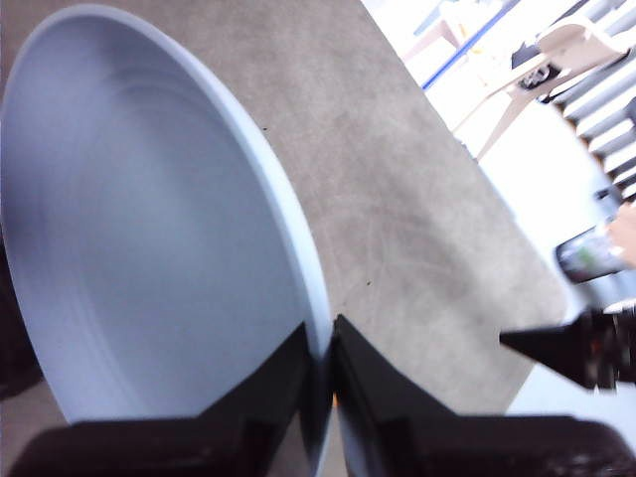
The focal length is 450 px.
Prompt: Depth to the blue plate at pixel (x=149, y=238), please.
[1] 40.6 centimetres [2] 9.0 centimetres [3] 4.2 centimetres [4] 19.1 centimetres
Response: 4

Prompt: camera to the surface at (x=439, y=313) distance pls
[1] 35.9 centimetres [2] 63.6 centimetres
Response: 2

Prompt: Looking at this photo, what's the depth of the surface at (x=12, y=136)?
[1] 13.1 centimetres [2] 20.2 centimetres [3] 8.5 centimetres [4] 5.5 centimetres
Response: 2

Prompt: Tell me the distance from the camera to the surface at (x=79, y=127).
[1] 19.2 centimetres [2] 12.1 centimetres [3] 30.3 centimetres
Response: 1

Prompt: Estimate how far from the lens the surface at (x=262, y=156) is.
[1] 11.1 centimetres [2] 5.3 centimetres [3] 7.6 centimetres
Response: 1

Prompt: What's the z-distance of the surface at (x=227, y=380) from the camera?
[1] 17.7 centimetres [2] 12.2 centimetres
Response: 1

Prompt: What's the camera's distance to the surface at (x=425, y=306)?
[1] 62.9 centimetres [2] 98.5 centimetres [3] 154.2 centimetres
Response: 1

